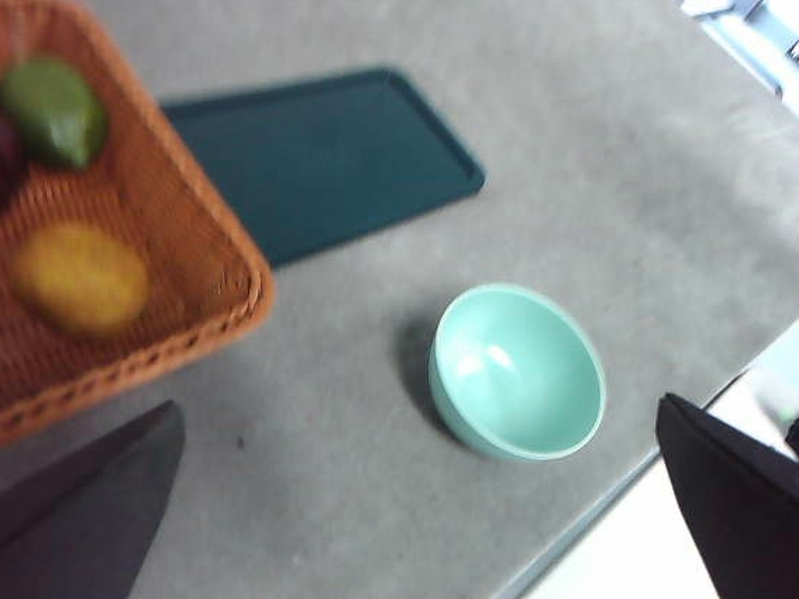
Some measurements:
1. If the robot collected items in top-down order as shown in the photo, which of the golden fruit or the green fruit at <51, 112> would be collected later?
the golden fruit
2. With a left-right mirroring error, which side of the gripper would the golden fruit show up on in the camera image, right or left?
right
